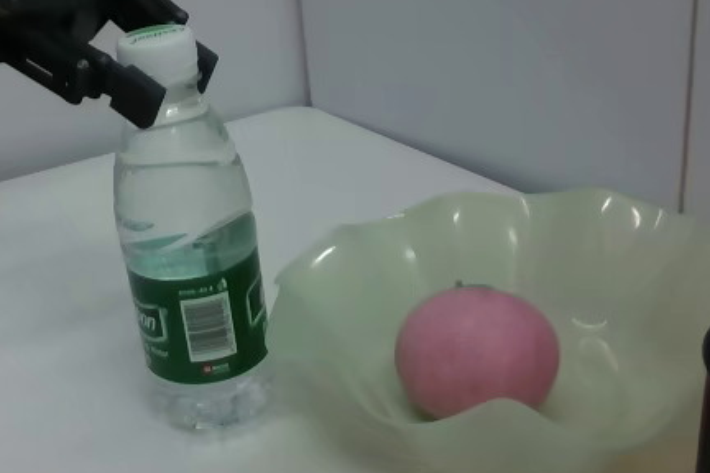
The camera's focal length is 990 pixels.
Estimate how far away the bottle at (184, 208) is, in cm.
44.1
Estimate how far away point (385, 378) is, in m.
0.476
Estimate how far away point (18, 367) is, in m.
0.548
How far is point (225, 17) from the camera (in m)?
0.880
